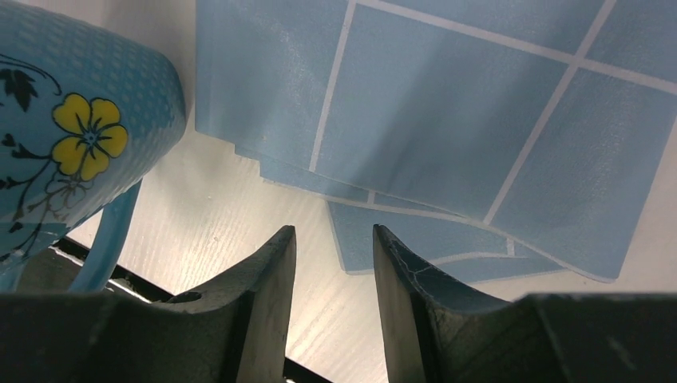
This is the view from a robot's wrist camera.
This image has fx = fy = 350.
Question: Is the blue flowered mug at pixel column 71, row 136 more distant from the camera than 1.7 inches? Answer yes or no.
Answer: Yes

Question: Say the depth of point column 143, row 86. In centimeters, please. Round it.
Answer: Approximately 13 centimeters

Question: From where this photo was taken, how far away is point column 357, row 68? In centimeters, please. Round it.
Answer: Approximately 15 centimeters

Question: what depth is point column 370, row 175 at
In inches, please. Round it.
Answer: Approximately 6 inches

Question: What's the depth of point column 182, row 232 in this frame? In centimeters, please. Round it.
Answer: Approximately 20 centimeters

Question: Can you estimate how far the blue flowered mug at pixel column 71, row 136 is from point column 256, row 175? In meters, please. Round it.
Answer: Approximately 0.09 meters

